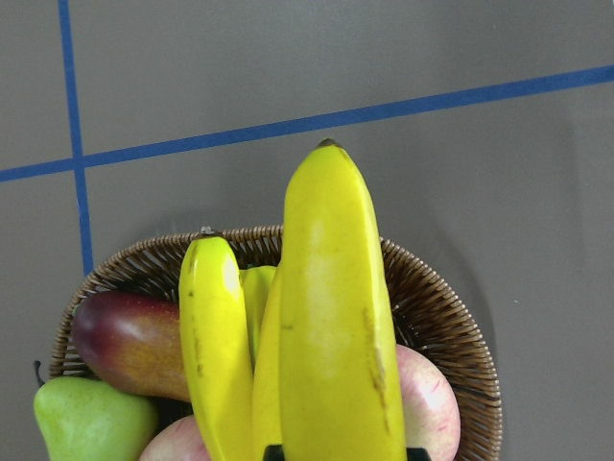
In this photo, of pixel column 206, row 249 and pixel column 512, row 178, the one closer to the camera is pixel column 206, row 249.
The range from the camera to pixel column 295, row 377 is 140 millimetres.
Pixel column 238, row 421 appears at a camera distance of 236 millimetres.
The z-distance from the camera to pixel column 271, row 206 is 334 millimetres.
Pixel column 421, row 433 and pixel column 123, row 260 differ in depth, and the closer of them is pixel column 421, row 433.
